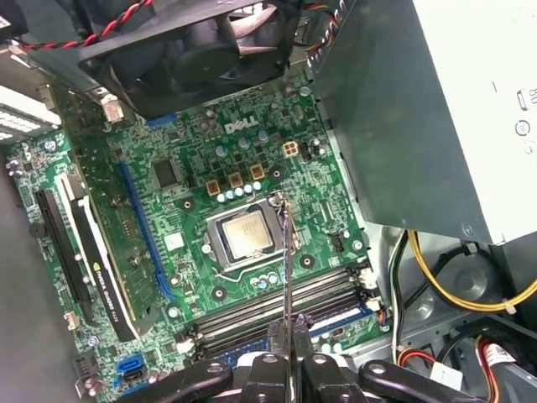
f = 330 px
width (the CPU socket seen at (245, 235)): 2.3 inches
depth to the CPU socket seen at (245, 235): 10.3 inches
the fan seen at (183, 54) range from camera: 6.0 inches
